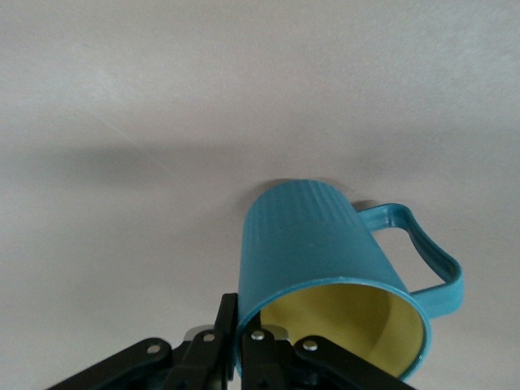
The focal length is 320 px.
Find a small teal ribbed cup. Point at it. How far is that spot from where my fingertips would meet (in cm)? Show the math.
Where the fingertips would meet: pixel (241, 310), depth ≈ 16.4 cm
Small teal ribbed cup: pixel (318, 276), depth ≈ 12.3 cm
Ahead = object depth - fingertip depth = 12.3 - 16.4 = -4.1 cm
Right of the fingertips ≈ 3.3 cm
Down from the fingertips ≈ -2.8 cm
Distance = √(ahead² + right² + down²) = √((-4.1)² + 3.3² + (-2.8)²) = 6.0 cm
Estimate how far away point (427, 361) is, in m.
0.24
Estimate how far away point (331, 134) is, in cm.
19.8
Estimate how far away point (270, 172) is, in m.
0.21
